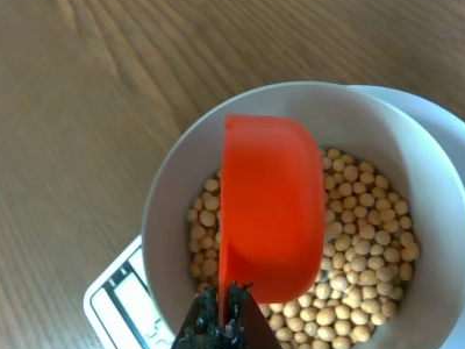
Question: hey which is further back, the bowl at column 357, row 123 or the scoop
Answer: the bowl

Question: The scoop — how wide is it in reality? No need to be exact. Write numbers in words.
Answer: three centimetres

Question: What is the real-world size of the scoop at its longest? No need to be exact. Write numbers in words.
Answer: six centimetres

